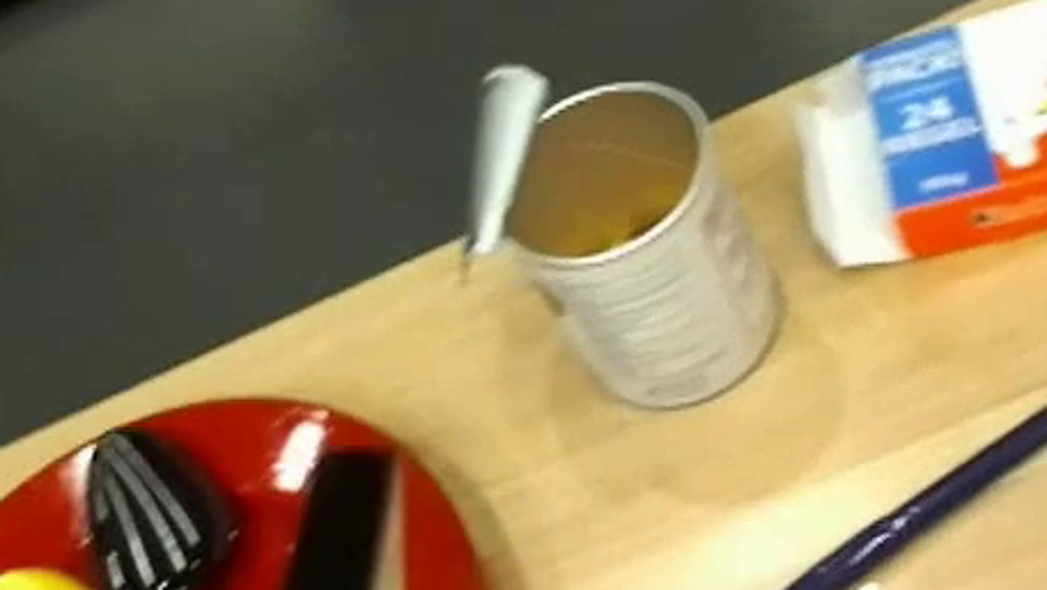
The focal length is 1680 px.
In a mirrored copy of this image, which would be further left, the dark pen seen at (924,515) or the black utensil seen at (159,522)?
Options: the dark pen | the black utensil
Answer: the dark pen
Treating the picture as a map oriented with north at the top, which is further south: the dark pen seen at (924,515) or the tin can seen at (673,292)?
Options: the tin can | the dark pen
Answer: the dark pen
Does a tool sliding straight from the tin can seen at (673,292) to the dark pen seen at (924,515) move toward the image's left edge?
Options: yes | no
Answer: no
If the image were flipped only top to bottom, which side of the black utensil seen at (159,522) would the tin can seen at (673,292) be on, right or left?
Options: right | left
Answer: right
